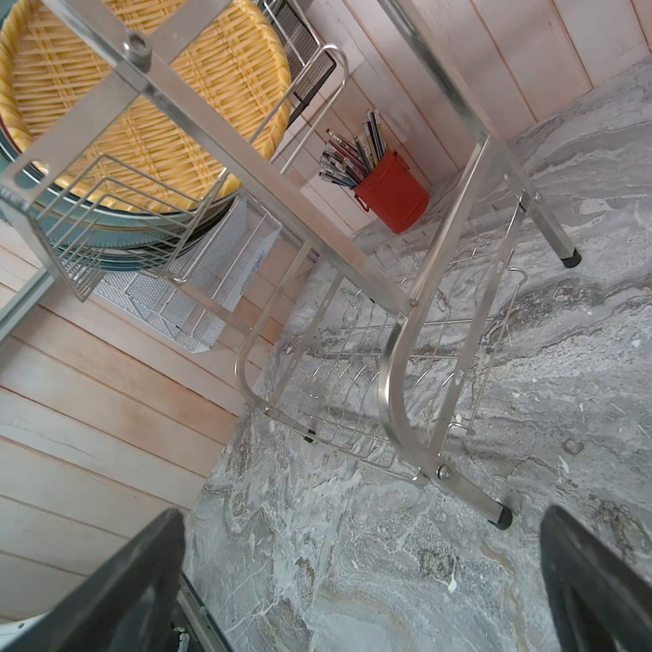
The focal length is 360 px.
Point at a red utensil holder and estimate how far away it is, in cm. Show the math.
Location: (391, 193)
Opposite edges: (371, 173), (420, 216)
Apparent size = sqrt((420 - 371)^2 + (216 - 173)^2) = 65 px
True size: about 11.4 cm
Depth = focal length * true size / apparent size = 360 * 11.4 / 65 = 63.1 cm
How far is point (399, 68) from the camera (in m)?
0.58
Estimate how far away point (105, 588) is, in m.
0.06
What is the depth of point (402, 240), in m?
0.66
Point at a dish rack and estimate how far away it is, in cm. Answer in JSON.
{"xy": [394, 406], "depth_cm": 21.4}
